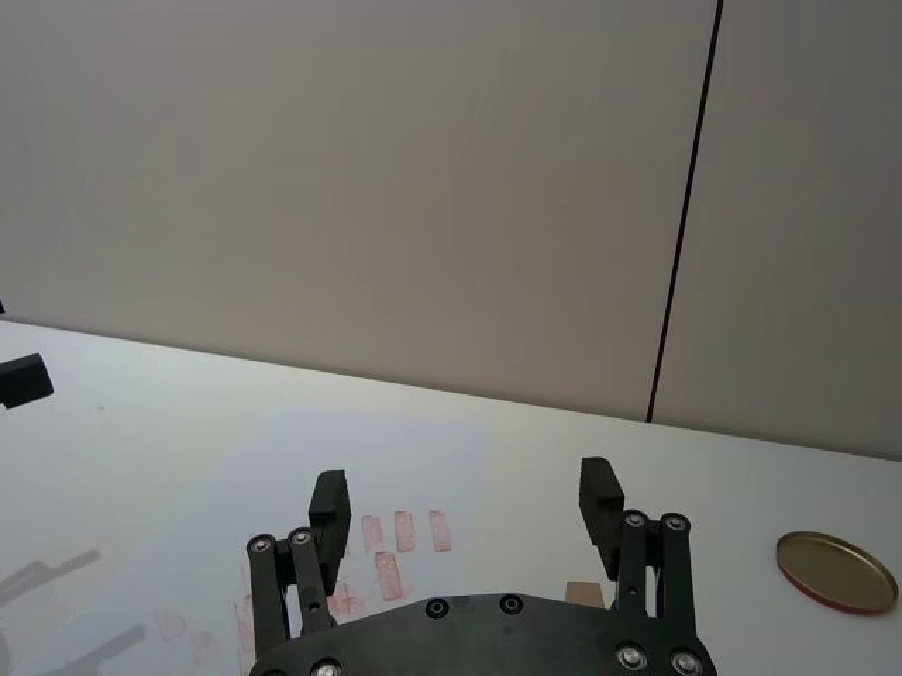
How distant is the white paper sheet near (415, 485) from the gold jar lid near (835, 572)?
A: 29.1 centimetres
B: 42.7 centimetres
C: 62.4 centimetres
A
